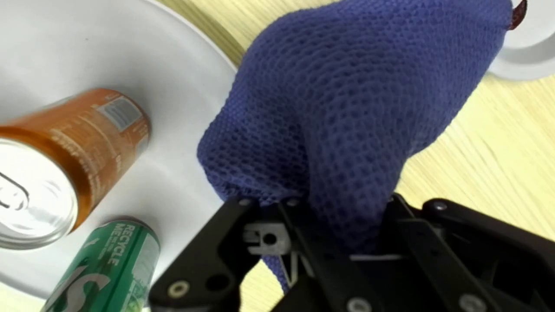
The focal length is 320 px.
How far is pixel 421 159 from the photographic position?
263 millimetres

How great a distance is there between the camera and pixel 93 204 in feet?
0.488

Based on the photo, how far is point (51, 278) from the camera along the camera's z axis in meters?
0.271

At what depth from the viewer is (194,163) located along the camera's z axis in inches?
9.66

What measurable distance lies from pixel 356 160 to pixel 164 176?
0.588 feet

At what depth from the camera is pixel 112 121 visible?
18.0cm

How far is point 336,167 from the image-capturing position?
0.379 ft

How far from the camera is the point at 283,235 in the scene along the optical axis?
117 millimetres

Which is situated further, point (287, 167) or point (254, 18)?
point (254, 18)

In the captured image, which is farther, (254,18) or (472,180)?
(472,180)

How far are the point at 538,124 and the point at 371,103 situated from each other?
22.5 centimetres

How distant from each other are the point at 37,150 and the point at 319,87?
0.376 ft

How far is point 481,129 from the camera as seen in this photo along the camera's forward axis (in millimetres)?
255

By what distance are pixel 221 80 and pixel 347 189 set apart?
0.137 meters

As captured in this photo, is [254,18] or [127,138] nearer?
[127,138]

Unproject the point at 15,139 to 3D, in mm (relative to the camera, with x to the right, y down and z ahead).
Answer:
(-104, -5, 125)

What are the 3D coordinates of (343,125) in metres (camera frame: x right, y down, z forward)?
(0.023, -0.010, 0.116)

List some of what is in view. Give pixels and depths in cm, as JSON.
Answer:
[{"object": "blue cloth", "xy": [356, 95], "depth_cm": 11.7}]
